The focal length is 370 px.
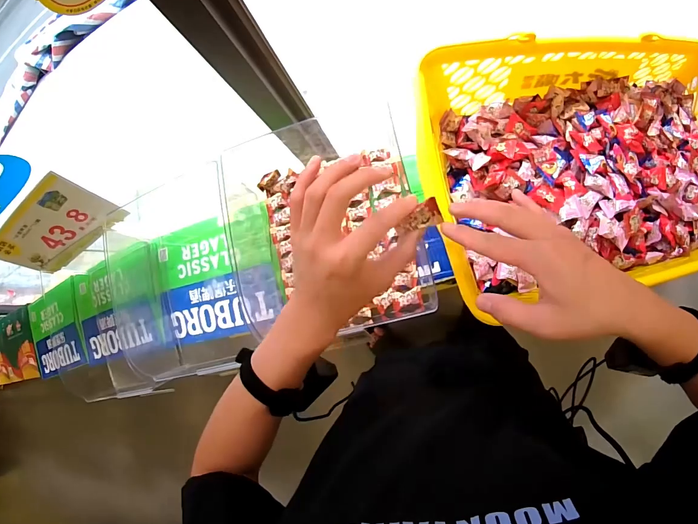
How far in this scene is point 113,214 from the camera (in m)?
0.57

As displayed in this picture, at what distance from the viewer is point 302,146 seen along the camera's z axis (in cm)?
61.4

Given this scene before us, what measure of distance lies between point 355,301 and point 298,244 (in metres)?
0.07

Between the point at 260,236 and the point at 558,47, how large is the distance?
0.53 m

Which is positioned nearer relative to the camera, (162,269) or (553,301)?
(553,301)

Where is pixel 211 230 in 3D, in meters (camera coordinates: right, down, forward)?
(-0.263, -0.058, 0.669)

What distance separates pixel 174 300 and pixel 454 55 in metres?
0.63

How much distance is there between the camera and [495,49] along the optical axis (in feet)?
1.12

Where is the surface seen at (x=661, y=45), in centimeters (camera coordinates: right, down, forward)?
(39.3, -29.3, 29.0)

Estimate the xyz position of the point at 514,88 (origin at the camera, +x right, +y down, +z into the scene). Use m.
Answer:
(0.215, -0.237, 0.423)

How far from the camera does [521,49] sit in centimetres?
34.0

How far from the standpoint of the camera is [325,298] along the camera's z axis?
0.982 feet

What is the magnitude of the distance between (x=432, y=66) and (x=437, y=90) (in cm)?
4.6

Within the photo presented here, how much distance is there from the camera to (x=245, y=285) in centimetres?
63.3

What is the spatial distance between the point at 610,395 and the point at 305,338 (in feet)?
7.54

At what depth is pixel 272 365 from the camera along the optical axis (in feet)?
1.09

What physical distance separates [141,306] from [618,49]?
930 mm

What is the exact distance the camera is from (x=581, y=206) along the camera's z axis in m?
0.36

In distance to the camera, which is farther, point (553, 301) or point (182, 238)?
point (182, 238)

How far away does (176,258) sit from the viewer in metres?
0.68
